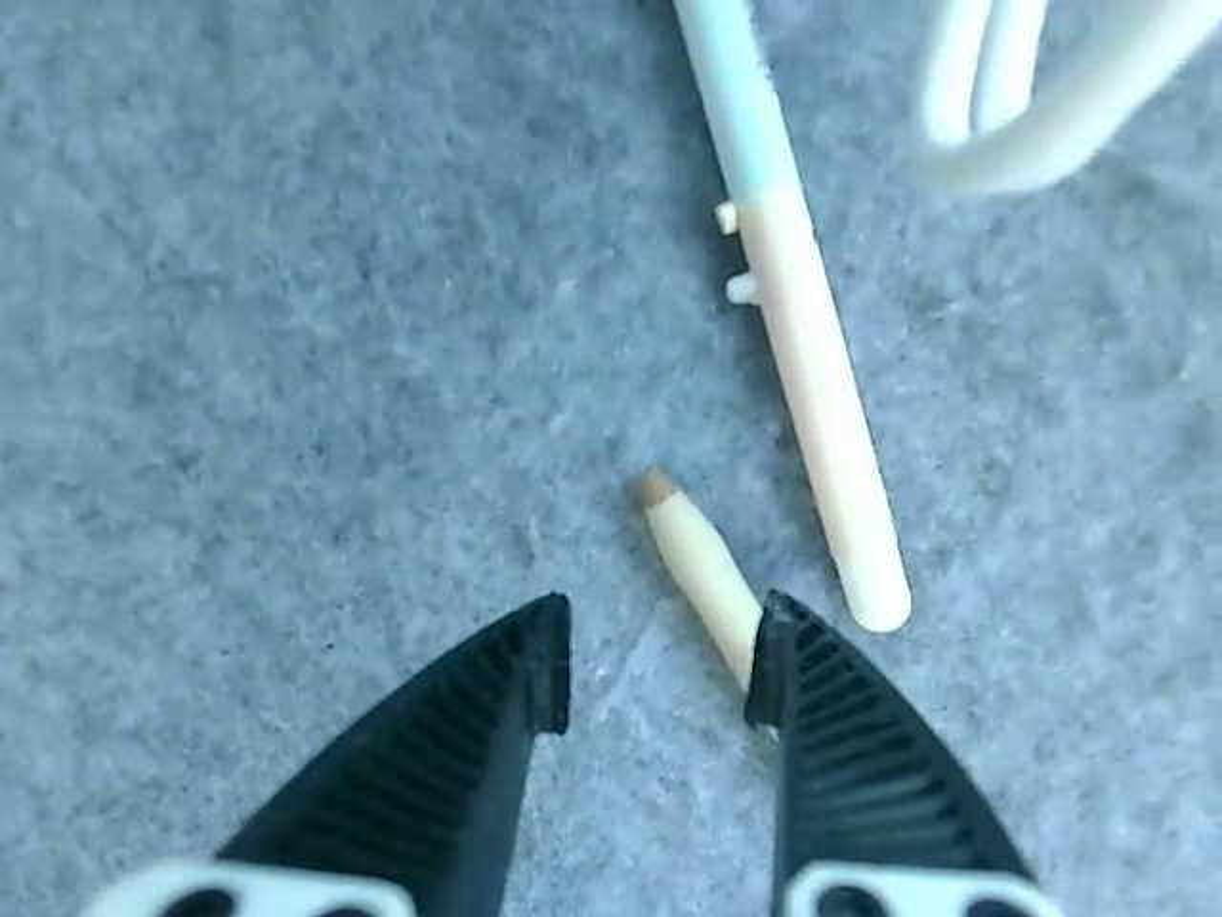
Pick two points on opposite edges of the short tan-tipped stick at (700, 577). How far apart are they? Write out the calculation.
True span ≈ 1.1 cm
Edges: (682, 589), (732, 558)
Span in the image = sqrt((732 - 682)^2 + (589 - 558)^2) = 59 px
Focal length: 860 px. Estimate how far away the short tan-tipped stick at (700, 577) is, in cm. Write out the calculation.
Depth = focal length * true span / span in the image = 860 * 1.1 / 59 = 16.0 cm
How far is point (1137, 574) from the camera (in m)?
0.166
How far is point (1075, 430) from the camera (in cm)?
16.2
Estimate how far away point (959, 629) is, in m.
0.166
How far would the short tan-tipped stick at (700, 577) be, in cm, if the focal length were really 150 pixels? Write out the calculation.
Depth = focal length * true span / span in the image = 150 * 1.1 / 59 = 2.8 cm
